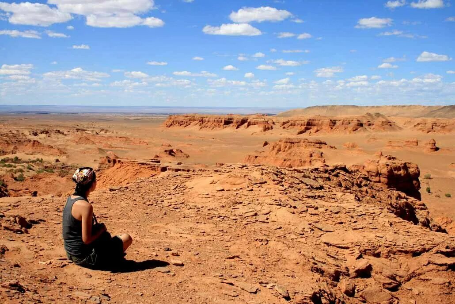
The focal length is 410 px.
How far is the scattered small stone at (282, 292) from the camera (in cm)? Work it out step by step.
Edge pixels: (276, 284), (290, 299)
True span ≈ 28.6 cm
Span in pixels = √((290 - 276)² + (299 - 284)²) = 21 px
Distance from the camera = focal length × true span / span in pixels = 410 × 28.6 / 21 = 558.4 cm
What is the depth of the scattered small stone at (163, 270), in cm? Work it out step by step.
Edge pixels: (154, 269), (170, 270)
True span ≈ 21.7 cm
Span in pixels = √((170 - 154)² + (270 - 269)²) = 16 px
Distance from the camera = focal length × true span / span in pixels = 410 × 21.7 / 16 = 556.1 cm
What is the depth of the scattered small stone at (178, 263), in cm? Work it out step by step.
Edge pixels: (170, 261), (184, 264)
True span ≈ 21.3 cm
Span in pixels = √((184 - 170)² + (264 - 261)²) = 14 px
Distance from the camera = focal length × true span / span in pixels = 410 × 21.3 / 14 = 623.8 cm
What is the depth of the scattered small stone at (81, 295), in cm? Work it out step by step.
Edge pixels: (72, 292), (90, 297)
True span ≈ 20.0 cm
Span in pixels = √((90 - 72)² + (297 - 292)²) = 19 px
Distance from the camera = focal length × true span / span in pixels = 410 × 20.0 / 19 = 431.6 cm
